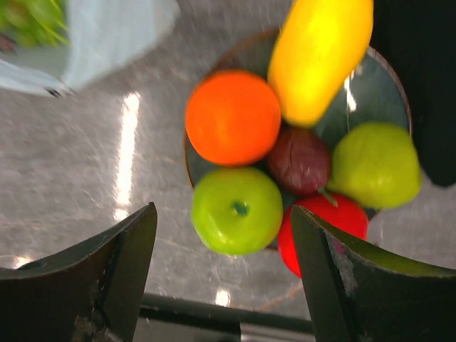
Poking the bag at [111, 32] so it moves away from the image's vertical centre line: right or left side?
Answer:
right
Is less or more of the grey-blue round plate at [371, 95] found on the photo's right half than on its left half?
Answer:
more
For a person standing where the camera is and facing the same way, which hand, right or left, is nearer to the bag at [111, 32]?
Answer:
left
